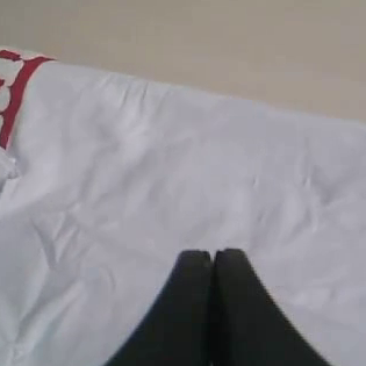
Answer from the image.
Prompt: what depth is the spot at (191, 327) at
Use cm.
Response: 8.8

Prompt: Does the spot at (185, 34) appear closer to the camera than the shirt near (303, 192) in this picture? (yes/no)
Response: no

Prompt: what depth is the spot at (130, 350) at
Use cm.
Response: 8.2

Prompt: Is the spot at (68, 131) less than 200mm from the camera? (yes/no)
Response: no

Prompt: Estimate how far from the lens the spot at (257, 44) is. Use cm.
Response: 43.9

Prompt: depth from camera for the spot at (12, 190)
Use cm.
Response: 43.8

